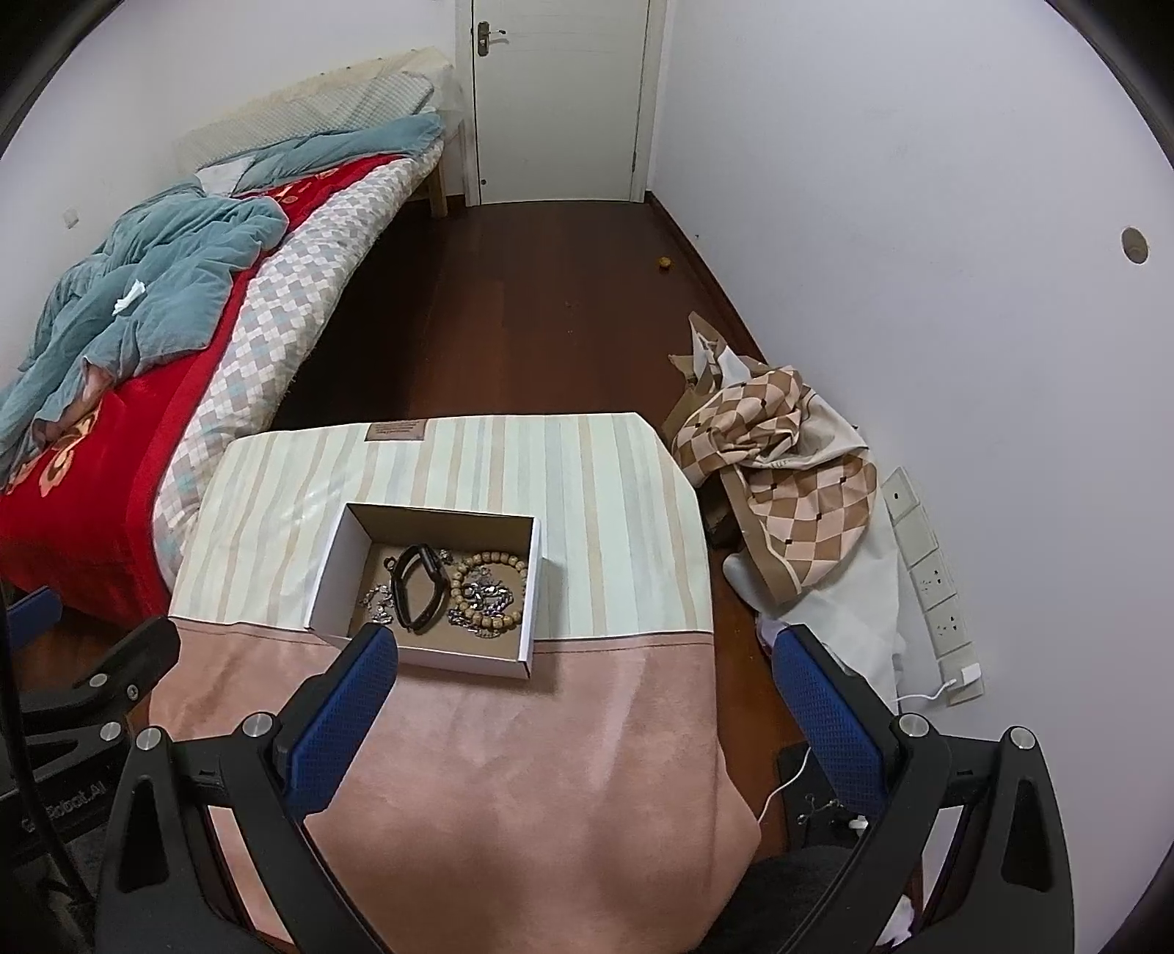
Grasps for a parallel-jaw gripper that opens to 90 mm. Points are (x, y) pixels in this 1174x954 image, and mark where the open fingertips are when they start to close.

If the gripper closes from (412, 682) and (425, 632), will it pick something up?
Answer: Yes

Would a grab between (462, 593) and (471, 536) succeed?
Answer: No

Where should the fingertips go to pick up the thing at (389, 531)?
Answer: [[418, 587], [484, 594]]

